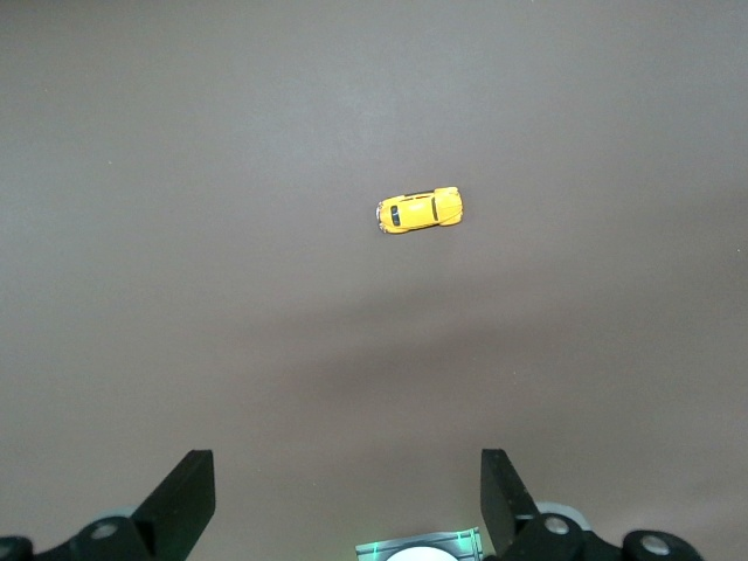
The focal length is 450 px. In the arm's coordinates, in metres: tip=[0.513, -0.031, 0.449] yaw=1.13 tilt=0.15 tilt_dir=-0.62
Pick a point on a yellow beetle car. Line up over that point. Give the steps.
Yellow beetle car: pixel (414, 210)
Spot straight below the gripper: (378, 250)
Gap right in the image ≈ 0.047 m
Gap up in the image ≈ 0.053 m
Image right, in the arm's axes = (cos(yaw), sin(yaw)) = (cos(1.13), sin(1.13)) = (0.427, 0.904)
Image up, in the arm's axes = (-sin(yaw), cos(yaw)) = (-0.904, 0.427)
Move = gap right × image right + gap up × image up = 0.047 × (0.427, 0.904) + 0.053 × (-0.904, 0.427) = (-0.028, 0.065) m
Target = tip + move = (0.513, -0.031) + (-0.028, 0.065) = (0.485, 0.034) m
Distance to move = √((-0.028)² + 0.065²) = 0.071 m
Lined up to begin with (within 0.02 m)? 0.071 ≥ 0.02, so no
